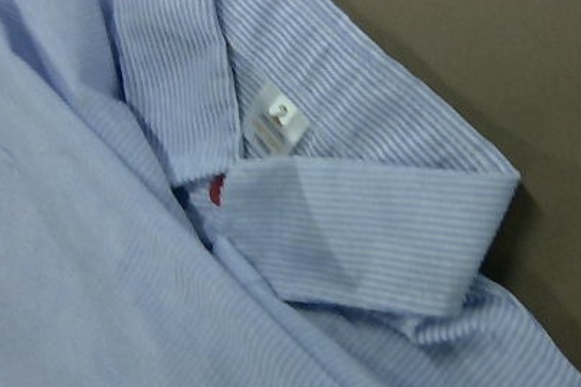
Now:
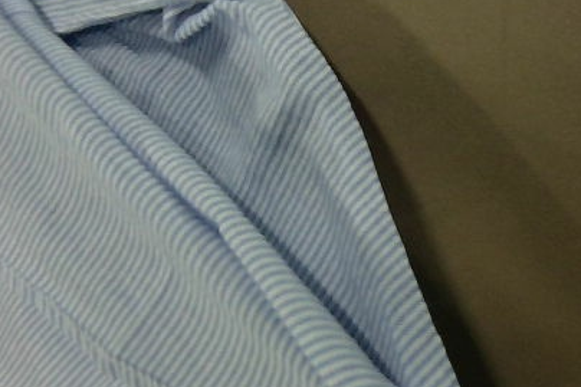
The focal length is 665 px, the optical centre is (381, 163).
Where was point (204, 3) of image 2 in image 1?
[451, 317]
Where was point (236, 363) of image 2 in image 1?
out of view
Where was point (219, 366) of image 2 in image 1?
out of view
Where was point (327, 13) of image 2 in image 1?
[571, 346]
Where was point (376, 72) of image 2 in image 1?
out of view
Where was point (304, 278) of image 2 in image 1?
out of view
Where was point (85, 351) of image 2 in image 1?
out of view
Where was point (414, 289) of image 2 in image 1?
out of view
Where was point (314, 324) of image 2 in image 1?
out of view
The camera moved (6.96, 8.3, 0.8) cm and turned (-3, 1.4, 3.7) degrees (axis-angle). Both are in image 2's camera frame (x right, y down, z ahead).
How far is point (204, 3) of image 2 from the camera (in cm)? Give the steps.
Match in image 1: (451, 317)
Lens distortion: small
Corrected for the turn = (451, 317) rotated by (3, -1.4, -3.7) degrees = (443, 276)
Shift in y = 276 - 3 = 273 px
Pixels from centre = 276 - 163 = 113 px
Depth = (focal length * move down - pixels from centre * move ahead) / shift = (665 * 8.3 - 113 * 0.8) / 273 = (5519.5 - 90.4) / 273 = 5429.1 / 273 = 19.9 cm
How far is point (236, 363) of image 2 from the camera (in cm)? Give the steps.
Match in image 1: out of view, so can't triangulate
Depth ~ 17.0 cm
